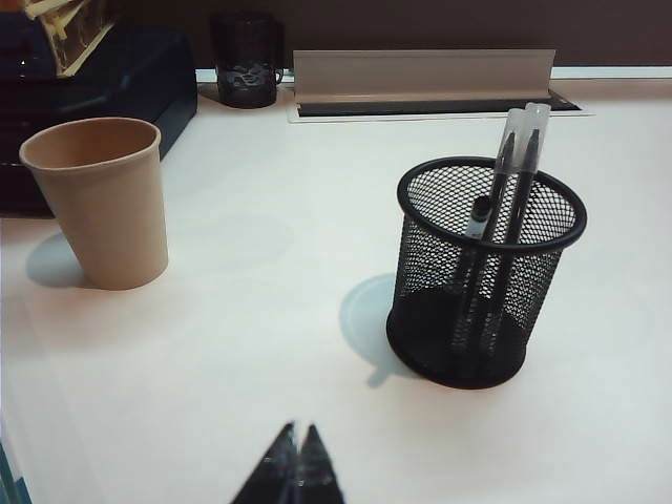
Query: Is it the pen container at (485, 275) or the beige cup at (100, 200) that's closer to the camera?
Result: The pen container
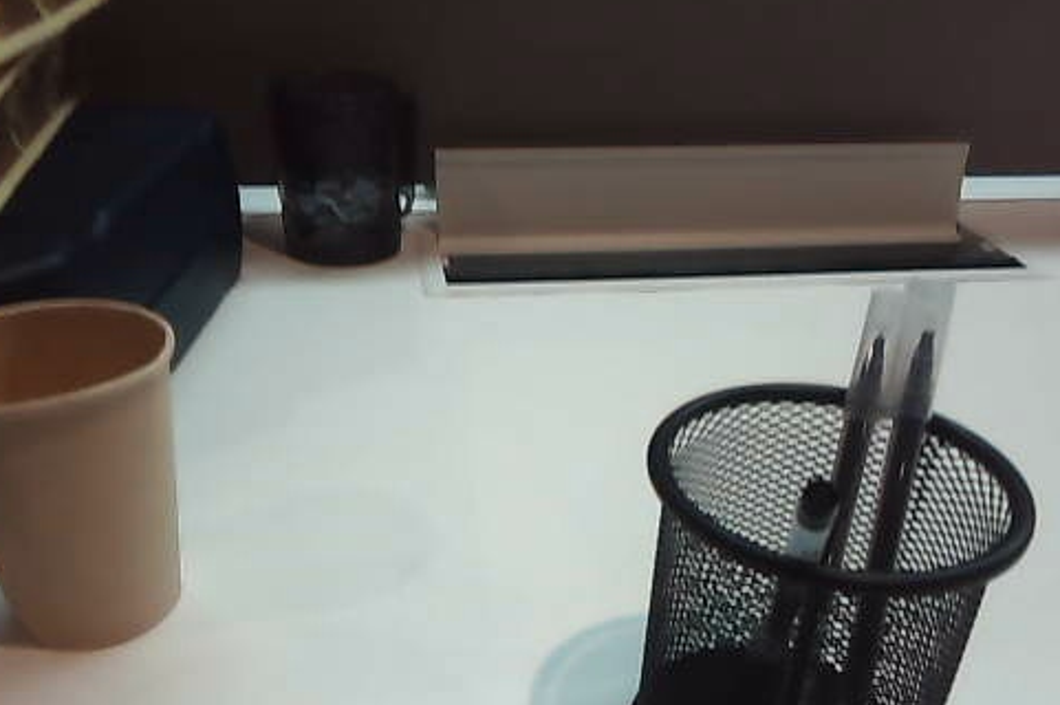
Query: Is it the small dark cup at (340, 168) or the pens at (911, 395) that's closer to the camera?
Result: The pens
